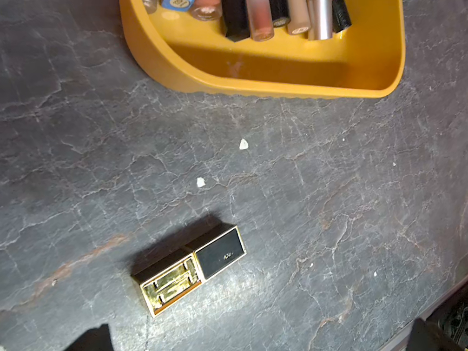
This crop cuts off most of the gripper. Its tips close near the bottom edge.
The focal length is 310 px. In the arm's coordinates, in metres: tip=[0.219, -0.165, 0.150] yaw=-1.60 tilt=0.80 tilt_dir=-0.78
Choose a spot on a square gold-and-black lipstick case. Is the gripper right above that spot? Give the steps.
Square gold-and-black lipstick case: at (172, 277)
Spot straight below the gripper: (137, 259)
Offset right in the picture: about 0.017 m
Offset up in the picture: about -0.009 m
Picture right, in the arm's axes = (cos(yaw), sin(yaw)) = (cos(-1.60), sin(-1.60)) = (-0.029, -1.000)
Picture up, in the arm's axes = (-sin(yaw), cos(yaw)) = (1.000, -0.029)
Move = offset right * picture right + offset up * picture up = 0.017 * (-0.029, -1.000) + (-0.009) * (1.000, -0.029) = (-0.009, -0.017) m
Goal = tip + move = (0.219, -0.165) + (-0.009, -0.017) = (0.210, -0.182) m
Length of the move = sqrt((-0.009)^2 + (-0.017)^2) = 0.019 m
Lined up (within 0.02 m)? 0.019 < 0.02, so yes
